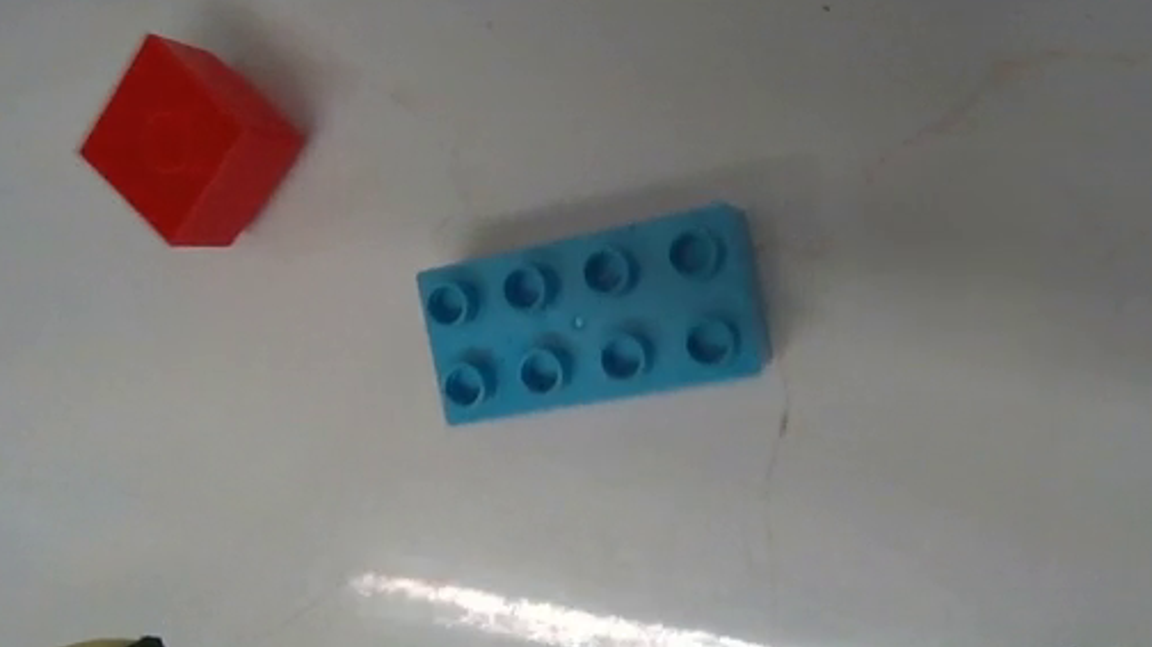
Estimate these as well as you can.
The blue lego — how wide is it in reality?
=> roughly 3.1 centimetres
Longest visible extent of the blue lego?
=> roughly 6.5 centimetres
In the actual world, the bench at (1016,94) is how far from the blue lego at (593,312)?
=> roughly 8.5 centimetres
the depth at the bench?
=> roughly 16.0 centimetres
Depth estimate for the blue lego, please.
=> roughly 16.8 centimetres
